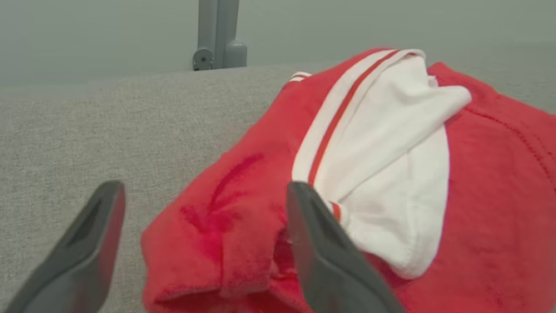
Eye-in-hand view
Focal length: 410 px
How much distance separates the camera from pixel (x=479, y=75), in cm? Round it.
43 centimeters
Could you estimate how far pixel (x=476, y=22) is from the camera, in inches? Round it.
36 inches
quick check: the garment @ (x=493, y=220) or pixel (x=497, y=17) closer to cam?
the garment @ (x=493, y=220)
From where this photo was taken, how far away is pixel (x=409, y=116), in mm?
213 millimeters
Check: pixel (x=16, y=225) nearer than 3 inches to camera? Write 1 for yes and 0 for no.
0
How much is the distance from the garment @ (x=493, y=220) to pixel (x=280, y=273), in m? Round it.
0.10 meters
